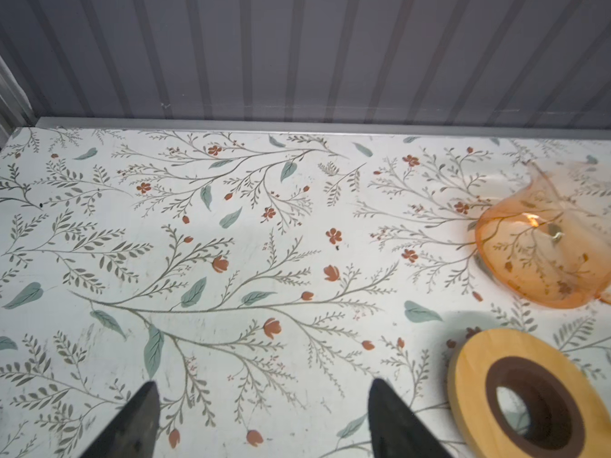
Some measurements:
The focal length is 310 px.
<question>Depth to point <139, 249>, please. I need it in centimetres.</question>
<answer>28.0 centimetres from the camera.</answer>
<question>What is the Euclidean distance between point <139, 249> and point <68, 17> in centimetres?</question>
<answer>Looks like 25.9 centimetres.</answer>
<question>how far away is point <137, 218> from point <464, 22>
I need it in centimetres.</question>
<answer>Just about 40.4 centimetres.</answer>
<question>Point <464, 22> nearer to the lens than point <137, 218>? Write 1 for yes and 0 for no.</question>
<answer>0</answer>
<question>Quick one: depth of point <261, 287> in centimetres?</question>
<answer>27.8 centimetres, roughly.</answer>
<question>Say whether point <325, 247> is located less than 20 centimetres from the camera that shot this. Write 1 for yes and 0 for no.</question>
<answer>0</answer>
